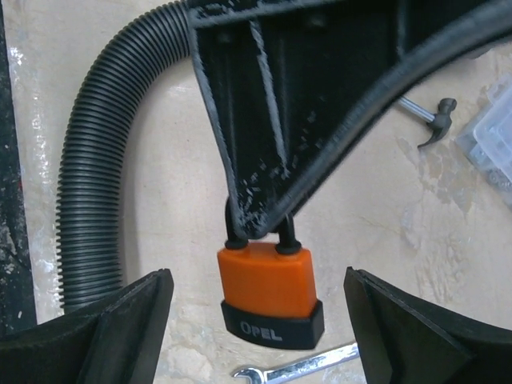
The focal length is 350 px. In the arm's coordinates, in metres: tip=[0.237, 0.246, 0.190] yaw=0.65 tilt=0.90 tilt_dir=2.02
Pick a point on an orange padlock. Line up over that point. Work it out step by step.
Orange padlock: at (269, 288)
Where the gripper would land: (258, 281)
Gap right in the image ≈ 0.003 m
Gap up in the image ≈ -0.002 m
Image right, in the arm's axes = (cos(yaw), sin(yaw)) = (cos(0.65), sin(0.65)) = (0.796, 0.605)
Image up, in the arm's axes = (-sin(yaw), cos(yaw)) = (-0.605, 0.796)
Move = gap right × image right + gap up × image up = 0.003 × (0.796, 0.605) + (-0.002) × (-0.605, 0.796) = (0.004, 0.000) m
New position = tip + move = (0.237, 0.246) + (0.004, 0.000) = (0.241, 0.246) m
Length of the move = √(0.004² + 0.000²) = 0.004 m
Lined up already (within 0.02 m)? 0.004 < 0.02, so yes
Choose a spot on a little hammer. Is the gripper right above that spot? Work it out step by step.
Little hammer: at (438, 120)
Where the gripper would land: (258, 281)
Gap right in the image ≈ 0.241 m
Gap up in the image ≈ 0.148 m
Image right, in the arm's axes = (cos(yaw), sin(yaw)) = (cos(0.65), sin(0.65)) = (0.796, 0.605)
Image up, in the arm's axes = (-sin(yaw), cos(yaw)) = (-0.605, 0.796)
Move = gap right × image right + gap up × image up = 0.241 × (0.796, 0.605) + 0.148 × (-0.605, 0.796) = (0.102, 0.264) m
New position = tip + move = (0.237, 0.246) + (0.102, 0.264) = (0.339, 0.510) m
Length of the move = √(0.102² + 0.264²) = 0.283 m
Lined up (within 0.02 m)? 0.283 ≥ 0.02, so no
